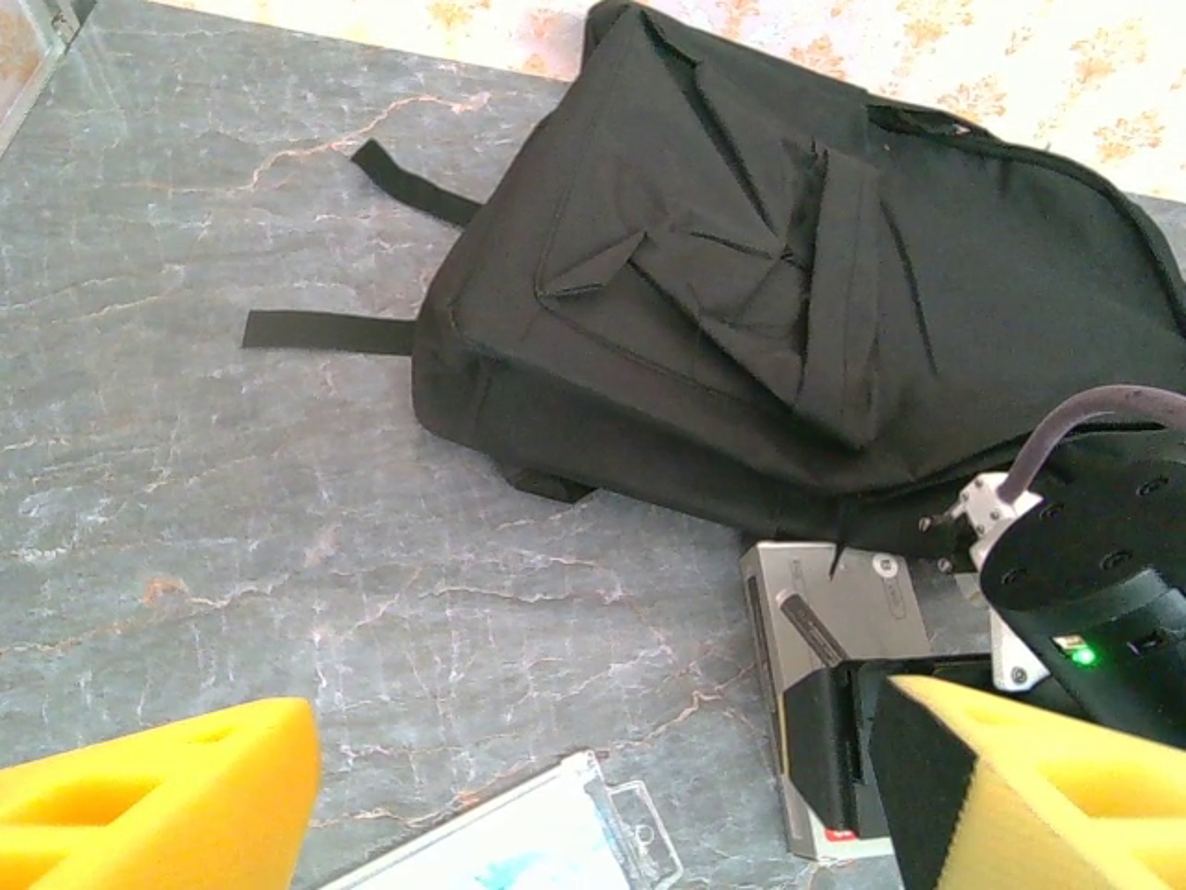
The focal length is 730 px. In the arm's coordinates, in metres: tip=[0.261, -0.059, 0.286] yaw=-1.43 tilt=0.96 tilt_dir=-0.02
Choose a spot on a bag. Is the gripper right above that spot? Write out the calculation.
Bag: at (764, 297)
Going straight down, the gripper lands at: (470, 800)
Error right in the picture ~ 0.128 m
Error up in the picture ~ 0.230 m
Picture right, in the arm's axes = (cos(yaw), sin(yaw)) = (cos(-1.43), sin(-1.43)) = (0.140, -0.990)
Picture up, in the arm's axes = (-sin(yaw), cos(yaw)) = (0.990, 0.140)
Move = error right * picture right + error up * picture up = 0.128 * (0.140, -0.990) + 0.230 * (0.990, 0.140) = (0.246, -0.095) m
Target = tip + move = (0.261, -0.059) + (0.246, -0.095) = (0.507, -0.154) m
Distance to move = sqrt(0.246**2 + (-0.095)**2) = 0.264 m
Lined up (within 0.02 m)? 0.264 >= 0.02, so no
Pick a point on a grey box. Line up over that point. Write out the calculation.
Grey box: at (858, 610)
Going straight down, the gripper lands at: (470, 800)
Error right in the picture ~ 0.190 m
Error up in the picture ~ 0.088 m
Picture right, in the arm's axes = (cos(yaw), sin(yaw)) = (cos(-1.43), sin(-1.43)) = (0.140, -0.990)
Picture up, in the arm's axes = (-sin(yaw), cos(yaw)) = (0.990, 0.140)
Move = error right * picture right + error up * picture up = 0.190 * (0.140, -0.990) + 0.088 * (0.990, 0.140) = (0.114, -0.176) m
Target = tip + move = (0.261, -0.059) + (0.114, -0.176) = (0.375, -0.235) m
Distance to move = sqrt(0.114**2 + (-0.176)**2) = 0.210 m
Lined up to begin with (within 0.02 m)? 0.210 >= 0.02, so no
